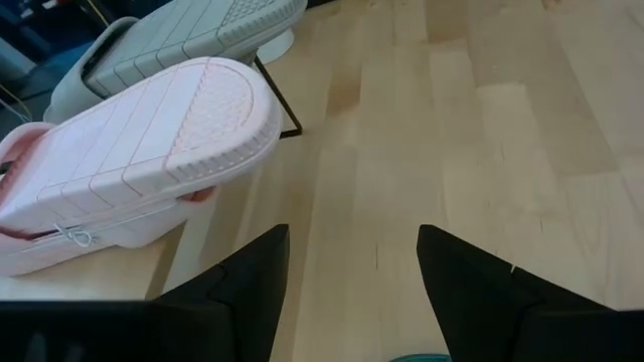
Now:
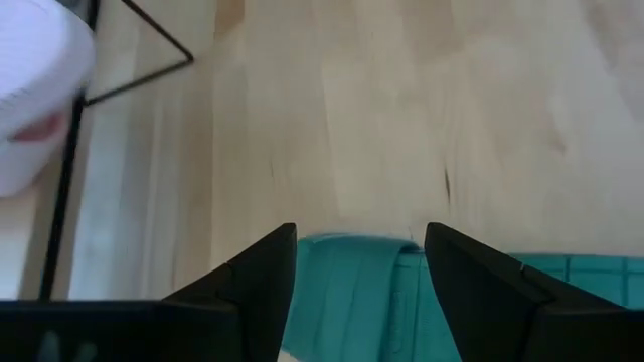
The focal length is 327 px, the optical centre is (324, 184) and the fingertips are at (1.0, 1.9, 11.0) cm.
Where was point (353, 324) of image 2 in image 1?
out of view
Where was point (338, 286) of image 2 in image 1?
out of view
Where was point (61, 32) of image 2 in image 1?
[266, 100]
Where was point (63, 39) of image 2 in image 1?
[267, 106]
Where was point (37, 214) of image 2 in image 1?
[156, 271]
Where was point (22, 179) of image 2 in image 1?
[155, 233]
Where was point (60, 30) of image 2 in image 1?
[265, 98]
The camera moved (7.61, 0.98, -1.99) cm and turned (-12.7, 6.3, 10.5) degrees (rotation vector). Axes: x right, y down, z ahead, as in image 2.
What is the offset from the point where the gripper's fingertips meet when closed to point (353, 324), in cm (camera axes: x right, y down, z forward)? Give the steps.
In image 1: out of view, so can't triangulate
Depth by eye ≈ 20.7 cm
Right of the camera = (x - centre x) * depth / focal length = (353 - 324) * 20.7 / 327 = 1.8 cm
Down from the camera = (y - centre y) * depth / focal length = (324 - 184) * 20.7 / 327 = 8.9 cm
From the fingertips = (right, down, depth) - fingertips = (1.8, 8.9, 20.7) - (1.0, 1.9, 11.0) = (0.8, 7.0, 9.7) cm
Would closing now pinch that exact spot? no
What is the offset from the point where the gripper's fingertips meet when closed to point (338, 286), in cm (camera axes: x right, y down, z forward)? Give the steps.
In image 1: out of view, so can't triangulate
Depth by eye ≈ 22.3 cm
Right of the camera = (x - centre x) * depth / focal length = (338 - 324) * 22.3 / 327 = 1.0 cm
Down from the camera = (y - centre y) * depth / focal length = (286 - 184) * 22.3 / 327 = 7.0 cm
From the fingertips = (right, down, depth) - fingertips = (1.0, 7.0, 22.3) - (1.0, 1.9, 11.0) = (0.0, 5.1, 11.3) cm
Would closing now pinch that exact spot? no
